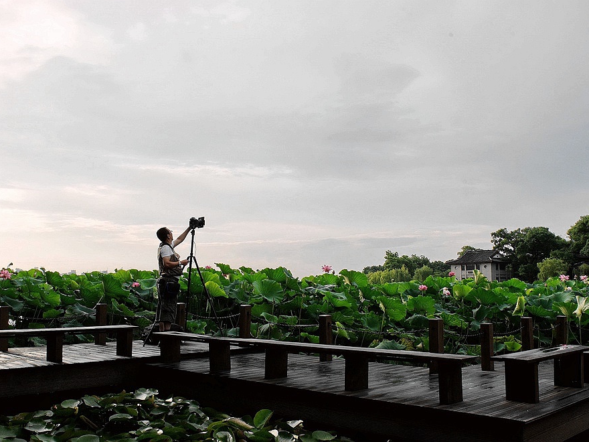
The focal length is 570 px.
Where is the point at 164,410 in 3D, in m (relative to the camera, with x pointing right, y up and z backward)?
(-1.03, -1.49, -4.55)

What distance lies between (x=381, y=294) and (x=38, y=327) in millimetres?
5034

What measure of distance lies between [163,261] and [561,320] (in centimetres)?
426

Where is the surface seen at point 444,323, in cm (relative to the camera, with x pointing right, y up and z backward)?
(202, -137, -764)

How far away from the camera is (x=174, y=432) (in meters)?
3.88

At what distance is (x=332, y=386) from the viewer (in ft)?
14.5

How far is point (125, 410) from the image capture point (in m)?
4.36

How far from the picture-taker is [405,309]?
734cm

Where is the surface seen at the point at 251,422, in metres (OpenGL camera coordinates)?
(-0.33, -1.57, -4.45)

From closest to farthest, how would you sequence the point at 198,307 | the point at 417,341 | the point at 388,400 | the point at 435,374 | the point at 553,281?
the point at 388,400
the point at 435,374
the point at 417,341
the point at 198,307
the point at 553,281

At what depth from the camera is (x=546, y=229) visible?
41.8m

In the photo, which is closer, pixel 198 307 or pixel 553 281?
pixel 198 307

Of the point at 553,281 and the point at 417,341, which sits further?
the point at 553,281

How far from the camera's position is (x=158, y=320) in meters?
6.52

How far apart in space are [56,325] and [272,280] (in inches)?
126

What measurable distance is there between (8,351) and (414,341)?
483 centimetres

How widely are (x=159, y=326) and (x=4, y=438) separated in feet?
8.68

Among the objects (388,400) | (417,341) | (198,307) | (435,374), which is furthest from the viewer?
(198,307)

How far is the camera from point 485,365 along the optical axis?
521 cm

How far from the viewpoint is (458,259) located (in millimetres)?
57798

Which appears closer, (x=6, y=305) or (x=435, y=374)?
(x=435, y=374)

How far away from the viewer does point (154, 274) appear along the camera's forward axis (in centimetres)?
1032

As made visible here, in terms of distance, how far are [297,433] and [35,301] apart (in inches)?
208
